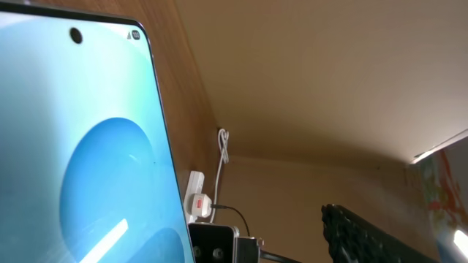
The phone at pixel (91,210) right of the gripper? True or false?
False
